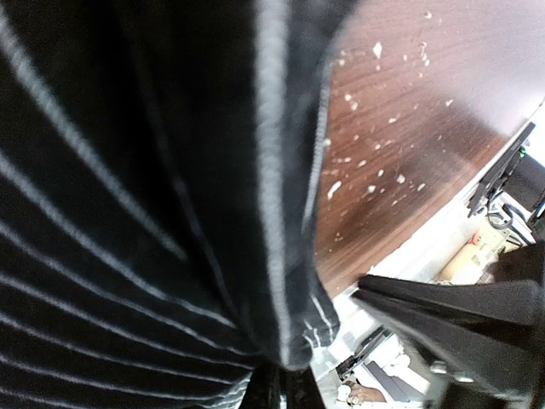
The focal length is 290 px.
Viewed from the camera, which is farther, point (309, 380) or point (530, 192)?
point (530, 192)

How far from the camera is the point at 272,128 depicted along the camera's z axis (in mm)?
54

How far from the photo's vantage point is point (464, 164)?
0.178m

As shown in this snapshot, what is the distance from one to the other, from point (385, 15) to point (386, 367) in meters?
1.031

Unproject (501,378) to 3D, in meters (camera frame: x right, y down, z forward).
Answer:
(0.082, 0.061, 0.072)

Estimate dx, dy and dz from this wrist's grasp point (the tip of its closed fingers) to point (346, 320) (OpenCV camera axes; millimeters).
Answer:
(63, 52, 167)

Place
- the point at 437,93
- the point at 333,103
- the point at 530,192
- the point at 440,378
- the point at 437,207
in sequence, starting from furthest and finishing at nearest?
the point at 530,192, the point at 437,207, the point at 440,378, the point at 437,93, the point at 333,103

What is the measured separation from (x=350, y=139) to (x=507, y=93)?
0.562 feet

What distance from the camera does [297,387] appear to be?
0.222ft

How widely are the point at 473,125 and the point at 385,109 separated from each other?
0.104 meters

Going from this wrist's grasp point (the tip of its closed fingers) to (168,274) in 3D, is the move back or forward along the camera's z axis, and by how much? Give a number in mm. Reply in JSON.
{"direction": "back", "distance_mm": 25}

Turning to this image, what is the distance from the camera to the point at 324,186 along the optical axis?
0.088 metres

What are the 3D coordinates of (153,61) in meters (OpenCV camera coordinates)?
(-0.021, -0.025, 0.040)

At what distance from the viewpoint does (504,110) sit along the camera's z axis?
17.0 centimetres

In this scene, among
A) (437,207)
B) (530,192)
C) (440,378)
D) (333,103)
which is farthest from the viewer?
(530,192)

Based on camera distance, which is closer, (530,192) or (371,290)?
(371,290)

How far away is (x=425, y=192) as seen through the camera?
15.6cm

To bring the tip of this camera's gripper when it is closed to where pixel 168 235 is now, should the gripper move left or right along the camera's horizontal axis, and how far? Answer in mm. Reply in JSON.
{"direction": "left", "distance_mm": 27}

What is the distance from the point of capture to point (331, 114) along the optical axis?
69 mm

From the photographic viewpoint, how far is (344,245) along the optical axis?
13.1 centimetres

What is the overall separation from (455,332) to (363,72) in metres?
0.094

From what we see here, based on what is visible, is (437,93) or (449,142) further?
(449,142)

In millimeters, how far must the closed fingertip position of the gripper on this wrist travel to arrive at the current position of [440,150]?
123

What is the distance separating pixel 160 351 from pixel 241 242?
4.8cm

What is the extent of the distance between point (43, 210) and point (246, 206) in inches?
1.67

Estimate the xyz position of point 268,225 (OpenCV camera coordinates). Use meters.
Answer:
(-0.003, 0.003, 0.068)

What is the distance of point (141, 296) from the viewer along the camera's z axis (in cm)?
6.6
